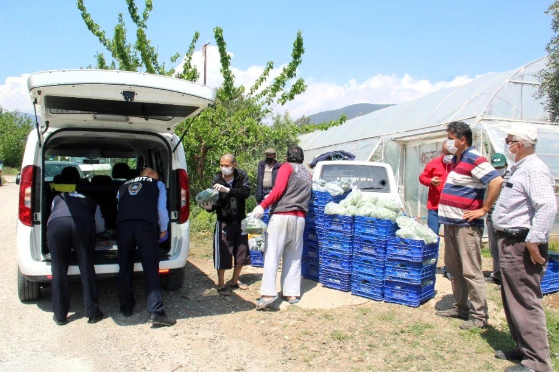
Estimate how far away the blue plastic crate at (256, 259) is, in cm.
756.6
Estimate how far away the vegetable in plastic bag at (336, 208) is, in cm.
612.9
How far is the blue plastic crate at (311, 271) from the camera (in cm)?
661.3
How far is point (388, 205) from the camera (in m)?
5.977
